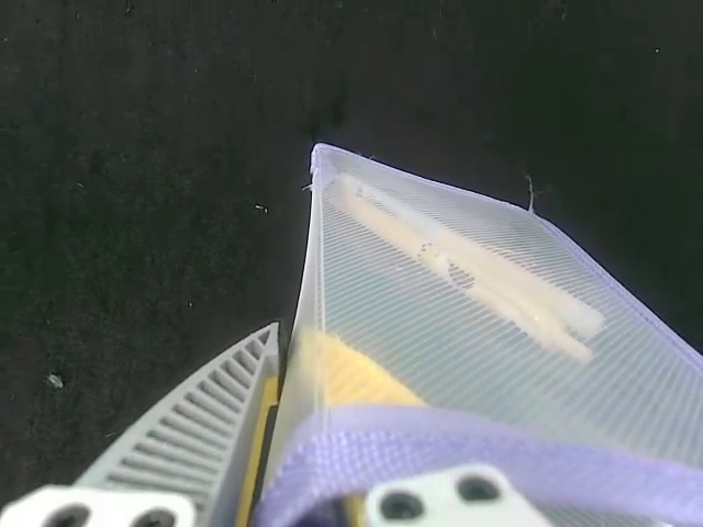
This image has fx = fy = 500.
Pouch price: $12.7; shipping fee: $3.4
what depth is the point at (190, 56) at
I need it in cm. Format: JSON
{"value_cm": 24.3}
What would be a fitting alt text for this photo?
A robot gripper holds a translucent, purple-edged pouch with pale stick-like items inside, above a dark surface.
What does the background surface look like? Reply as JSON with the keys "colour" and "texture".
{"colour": "black", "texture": "mostly plain with small specks"}
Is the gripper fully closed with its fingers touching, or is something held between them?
Something is held between them, so the fingers aren't fully touching.
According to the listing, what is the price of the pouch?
$12.7
